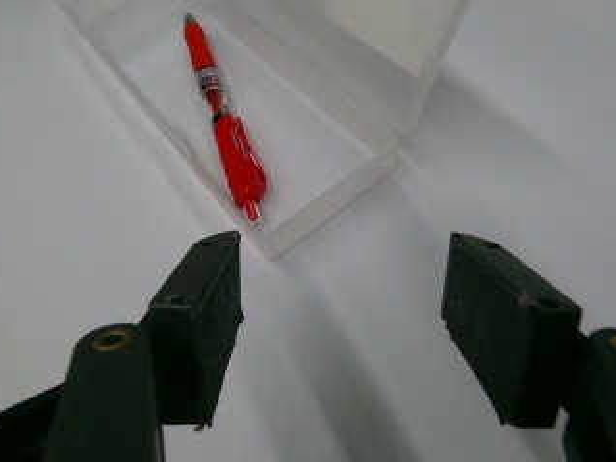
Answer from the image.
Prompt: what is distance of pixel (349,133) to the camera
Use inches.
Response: About 7.7 in.

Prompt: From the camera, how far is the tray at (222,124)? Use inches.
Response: About 7.6 in.

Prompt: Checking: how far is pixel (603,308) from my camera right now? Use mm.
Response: About 146 mm.

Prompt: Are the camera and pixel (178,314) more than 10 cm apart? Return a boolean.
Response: False

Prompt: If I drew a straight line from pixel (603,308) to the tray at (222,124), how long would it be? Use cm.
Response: About 16.8 cm.

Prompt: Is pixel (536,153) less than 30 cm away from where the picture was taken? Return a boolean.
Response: True

